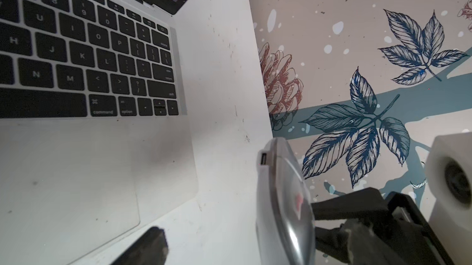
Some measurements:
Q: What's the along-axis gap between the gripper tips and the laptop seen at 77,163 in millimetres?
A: 60 mm
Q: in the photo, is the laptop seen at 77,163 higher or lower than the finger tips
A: higher
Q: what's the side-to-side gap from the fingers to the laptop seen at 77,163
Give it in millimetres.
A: left: 131 mm
